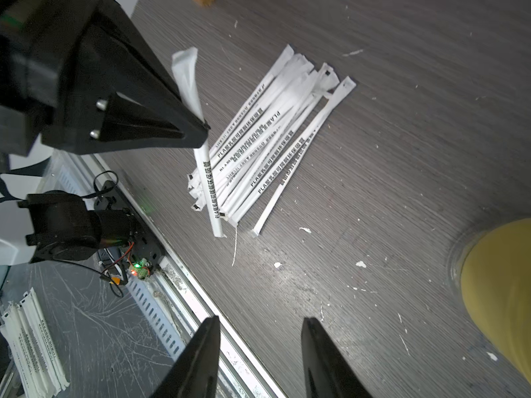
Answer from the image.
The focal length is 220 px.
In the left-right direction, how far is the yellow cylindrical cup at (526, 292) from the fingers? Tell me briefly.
Around 0.155 m right.
